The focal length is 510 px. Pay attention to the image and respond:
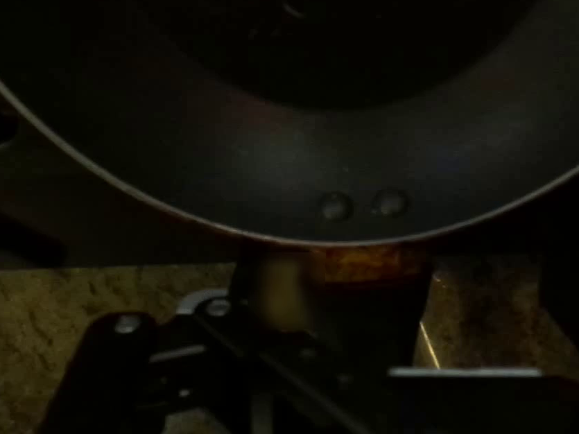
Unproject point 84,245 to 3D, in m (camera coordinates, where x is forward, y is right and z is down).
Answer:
(0.254, -0.101, 0.014)

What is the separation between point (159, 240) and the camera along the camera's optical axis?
0.834 ft

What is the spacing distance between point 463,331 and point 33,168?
241mm

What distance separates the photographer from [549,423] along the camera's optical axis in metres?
0.084

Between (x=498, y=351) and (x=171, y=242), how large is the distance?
0.204 m

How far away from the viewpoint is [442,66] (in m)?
0.174

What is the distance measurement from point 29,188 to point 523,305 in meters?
0.266

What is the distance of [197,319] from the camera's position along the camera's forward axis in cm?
11.3

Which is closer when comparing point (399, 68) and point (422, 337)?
point (399, 68)

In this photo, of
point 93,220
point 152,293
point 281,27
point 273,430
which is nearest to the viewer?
point 273,430

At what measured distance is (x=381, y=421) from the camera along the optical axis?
7.4 cm

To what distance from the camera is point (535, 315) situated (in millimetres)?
295

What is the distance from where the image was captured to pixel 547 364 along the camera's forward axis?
31.0 centimetres

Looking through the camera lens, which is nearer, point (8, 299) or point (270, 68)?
point (270, 68)

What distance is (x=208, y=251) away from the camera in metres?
0.259

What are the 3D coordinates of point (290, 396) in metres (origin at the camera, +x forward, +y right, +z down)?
(0.086, 0.000, 0.030)

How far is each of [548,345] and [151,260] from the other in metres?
0.237

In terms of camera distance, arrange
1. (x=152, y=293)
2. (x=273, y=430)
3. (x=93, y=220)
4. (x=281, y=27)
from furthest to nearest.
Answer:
(x=152, y=293), (x=93, y=220), (x=281, y=27), (x=273, y=430)

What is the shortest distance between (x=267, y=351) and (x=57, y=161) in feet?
0.497

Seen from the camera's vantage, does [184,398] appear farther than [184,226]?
No

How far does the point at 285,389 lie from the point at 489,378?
1.55 inches

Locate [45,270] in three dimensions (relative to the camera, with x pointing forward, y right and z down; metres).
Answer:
(0.269, -0.126, 0.027)

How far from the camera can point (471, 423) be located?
84 mm
